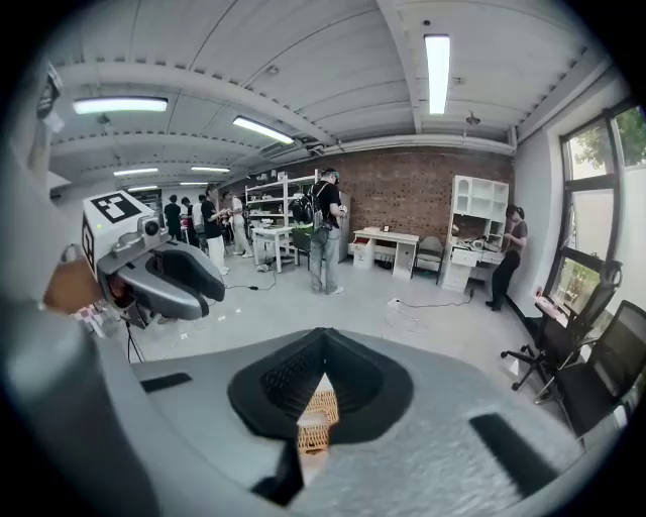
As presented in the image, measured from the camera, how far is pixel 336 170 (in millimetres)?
3327

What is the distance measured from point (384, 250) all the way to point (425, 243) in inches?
32.63

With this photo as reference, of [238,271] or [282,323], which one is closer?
[282,323]

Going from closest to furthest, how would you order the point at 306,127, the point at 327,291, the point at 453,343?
the point at 453,343, the point at 327,291, the point at 306,127

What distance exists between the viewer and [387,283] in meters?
2.375

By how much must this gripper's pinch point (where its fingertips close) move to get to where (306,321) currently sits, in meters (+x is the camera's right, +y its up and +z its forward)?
(-0.181, -0.642, 1.442)

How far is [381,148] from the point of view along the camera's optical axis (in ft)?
8.702

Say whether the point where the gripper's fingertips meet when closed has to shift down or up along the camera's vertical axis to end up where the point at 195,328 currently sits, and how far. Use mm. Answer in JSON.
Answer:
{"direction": "down", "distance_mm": 721}

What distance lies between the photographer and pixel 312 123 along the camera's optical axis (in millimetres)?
2387

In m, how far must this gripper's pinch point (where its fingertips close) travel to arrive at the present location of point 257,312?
1.831

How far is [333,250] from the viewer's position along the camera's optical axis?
1856 millimetres

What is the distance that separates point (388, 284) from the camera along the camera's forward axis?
2335mm

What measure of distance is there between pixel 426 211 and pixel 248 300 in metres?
3.323

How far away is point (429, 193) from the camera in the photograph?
7.843 feet

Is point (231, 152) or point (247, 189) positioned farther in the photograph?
point (247, 189)

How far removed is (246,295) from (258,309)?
0.432 meters

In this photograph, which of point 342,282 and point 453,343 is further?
point 342,282

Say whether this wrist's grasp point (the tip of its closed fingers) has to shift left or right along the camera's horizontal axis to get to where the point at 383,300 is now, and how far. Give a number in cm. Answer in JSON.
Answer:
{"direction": "right", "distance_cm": 79.2}

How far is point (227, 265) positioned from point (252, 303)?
182.0cm

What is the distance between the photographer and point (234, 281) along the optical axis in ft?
7.813

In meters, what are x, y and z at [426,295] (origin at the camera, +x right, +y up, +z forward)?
(1.501, -0.571, 1.962)

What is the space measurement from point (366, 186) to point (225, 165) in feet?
15.673

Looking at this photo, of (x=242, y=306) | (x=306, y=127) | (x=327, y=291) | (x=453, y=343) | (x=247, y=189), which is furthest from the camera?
(x=247, y=189)

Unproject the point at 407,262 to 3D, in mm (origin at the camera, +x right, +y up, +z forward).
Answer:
(1593, -108, 2713)

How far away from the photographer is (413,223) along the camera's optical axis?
2702 millimetres

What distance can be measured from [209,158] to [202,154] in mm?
347

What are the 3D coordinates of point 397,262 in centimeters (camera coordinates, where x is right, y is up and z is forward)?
(135.8, -10.5, 267.7)
